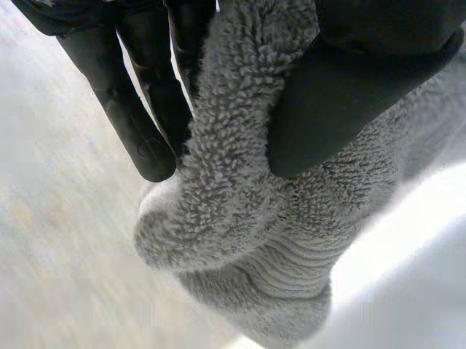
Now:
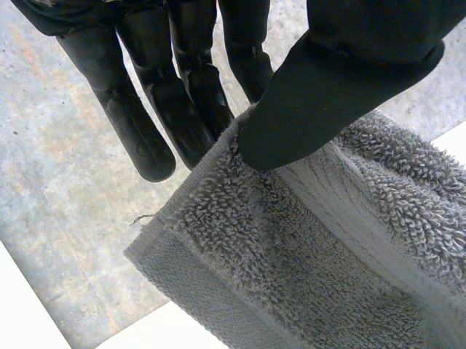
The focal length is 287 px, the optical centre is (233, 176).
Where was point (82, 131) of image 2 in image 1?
[24, 253]
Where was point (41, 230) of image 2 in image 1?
out of view
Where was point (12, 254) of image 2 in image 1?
out of view
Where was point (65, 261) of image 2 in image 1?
out of view
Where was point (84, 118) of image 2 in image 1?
[28, 239]
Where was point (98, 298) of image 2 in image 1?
out of view
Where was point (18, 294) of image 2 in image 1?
out of view
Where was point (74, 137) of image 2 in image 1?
[13, 261]
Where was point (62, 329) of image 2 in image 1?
out of view
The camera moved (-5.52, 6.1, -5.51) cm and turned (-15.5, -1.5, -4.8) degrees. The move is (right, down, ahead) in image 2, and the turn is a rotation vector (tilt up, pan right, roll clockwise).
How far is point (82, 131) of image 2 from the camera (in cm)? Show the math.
Same point in image 1: (24, 253)
Lens distortion: small
With the camera's turn undone = (24, 253) rotated by (15.5, 1.5, 4.8) degrees = (38, 157)
Parallax in x = 38 - 82 = -44 px
Pixels from centre = 38 - 233 = -195 px
Depth = (focal length · move right - pixels from centre · move ahead) / parallax = (287 · (-5.52) - (-195) · (-5.51)) / (-44) = (-1584.24 - 1074.45) / (-44) = -2658.69 / (-44) = 60.4 cm
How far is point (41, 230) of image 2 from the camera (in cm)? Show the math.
Same point in image 1: out of view, so can't triangulate
Depth ≈ 58.6 cm
